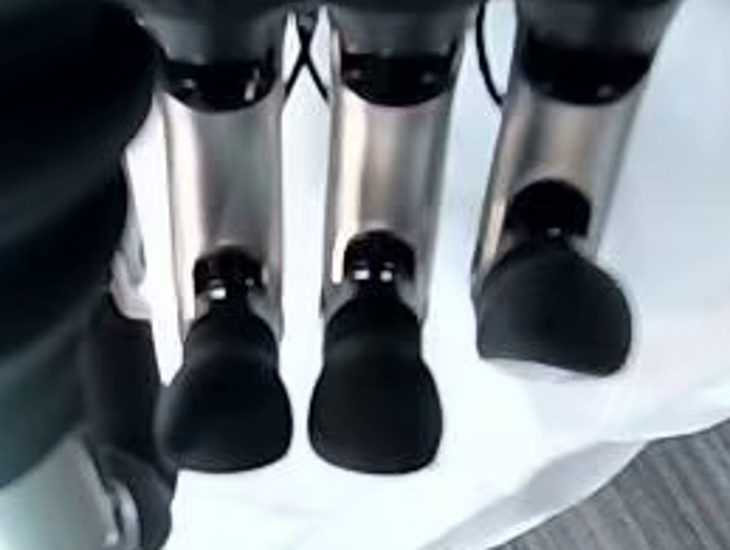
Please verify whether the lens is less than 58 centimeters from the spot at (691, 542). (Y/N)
N
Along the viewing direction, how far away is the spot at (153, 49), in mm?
roughly 67 millimeters
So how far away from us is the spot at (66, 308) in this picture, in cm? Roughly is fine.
roughly 7 centimeters
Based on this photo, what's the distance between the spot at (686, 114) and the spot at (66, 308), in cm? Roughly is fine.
roughly 14 centimeters
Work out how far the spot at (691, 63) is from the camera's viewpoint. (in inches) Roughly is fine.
roughly 7 inches
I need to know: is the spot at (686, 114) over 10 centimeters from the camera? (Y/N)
Y
